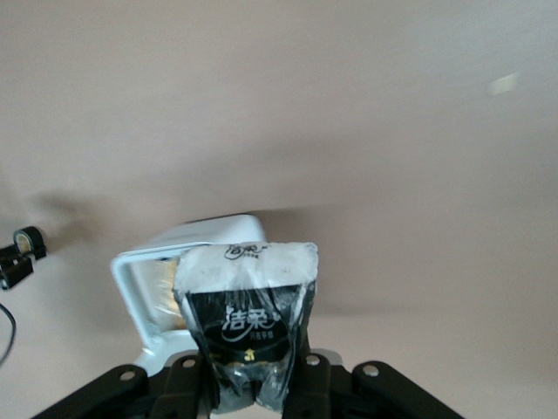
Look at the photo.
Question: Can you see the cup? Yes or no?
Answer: No

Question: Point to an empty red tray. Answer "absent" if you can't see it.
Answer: absent

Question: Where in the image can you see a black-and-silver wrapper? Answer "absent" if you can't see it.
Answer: column 248, row 314

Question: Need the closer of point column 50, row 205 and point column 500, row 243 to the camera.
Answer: Point column 500, row 243

